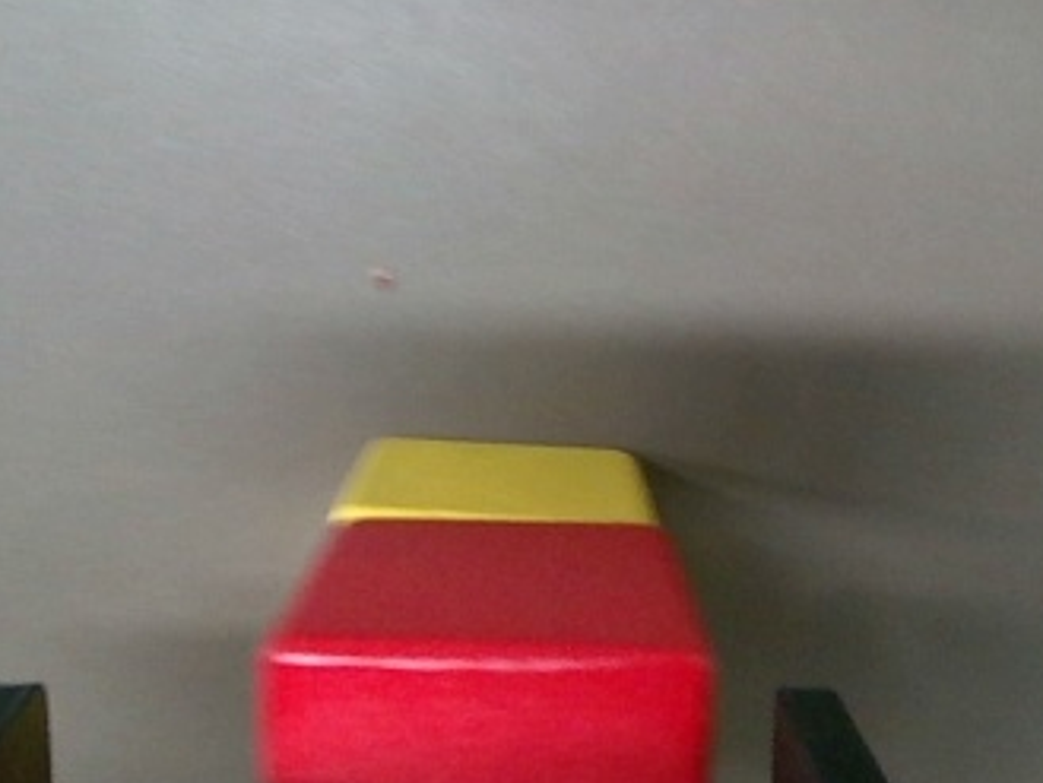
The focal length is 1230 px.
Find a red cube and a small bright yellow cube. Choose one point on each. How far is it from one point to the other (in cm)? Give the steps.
Red cube: pixel (489, 762), depth: about 14.3 cm
Small bright yellow cube: pixel (499, 480), depth: about 20.8 cm
Gap in the image plane: about 2.1 cm
Depth gap = 20.8 - 14.3 = 6.5 cm
Distance = sqrt(gap in the image plane^2 + depth gap^2) = sqrt(2.1^2 + 6.5^2) = 6.8 cm
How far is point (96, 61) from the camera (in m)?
0.227
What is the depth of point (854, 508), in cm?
23.0
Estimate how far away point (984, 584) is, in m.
0.230
